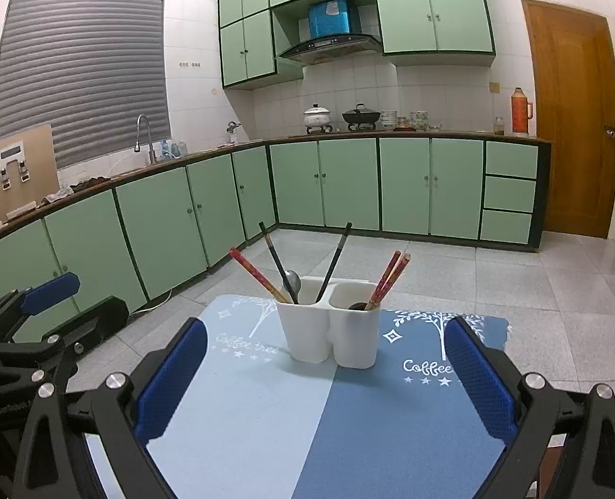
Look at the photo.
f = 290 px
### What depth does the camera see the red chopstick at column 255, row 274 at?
Roughly 15.4 in.

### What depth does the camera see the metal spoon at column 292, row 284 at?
Roughly 17.6 in.

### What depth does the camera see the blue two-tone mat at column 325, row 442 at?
Roughly 12.1 in.

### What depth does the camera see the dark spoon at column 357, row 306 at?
Roughly 15.0 in.

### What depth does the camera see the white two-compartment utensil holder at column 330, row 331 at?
Roughly 16.2 in.

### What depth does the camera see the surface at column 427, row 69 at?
Roughly 73.2 in.

